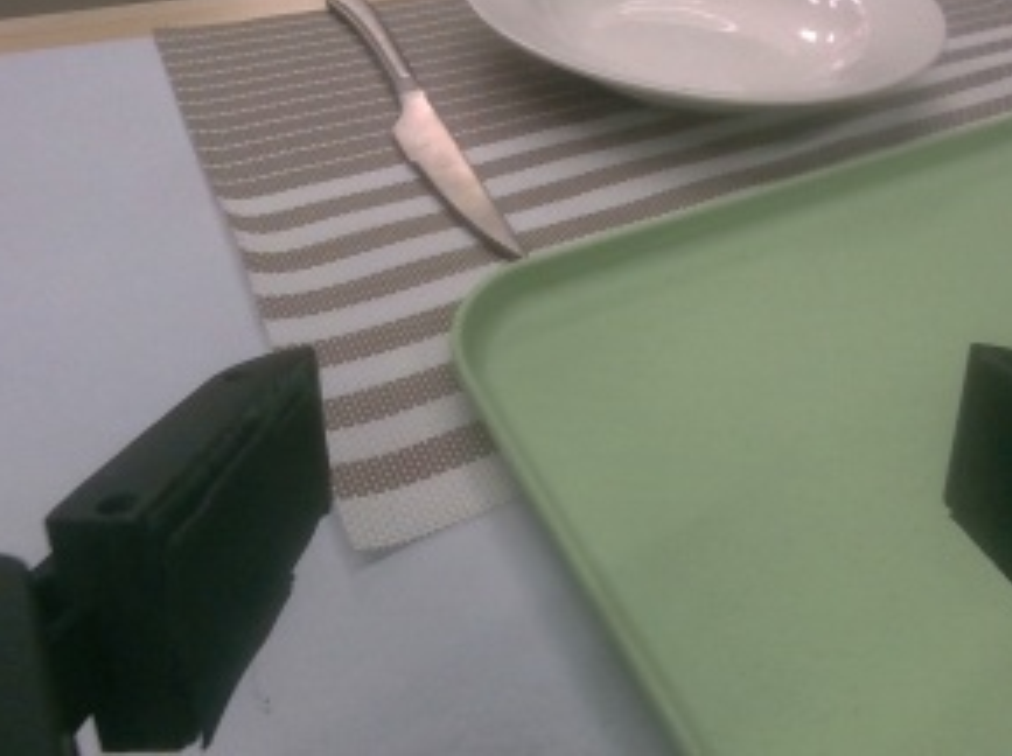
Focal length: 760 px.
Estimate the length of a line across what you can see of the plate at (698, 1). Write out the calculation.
Actual size ≈ 20.1 cm
Edge pixels: (477, 14), (943, 14)
Size in the image = 943 - 477 = 466 px
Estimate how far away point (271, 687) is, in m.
0.151
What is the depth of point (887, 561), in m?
0.177
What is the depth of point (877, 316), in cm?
23.5
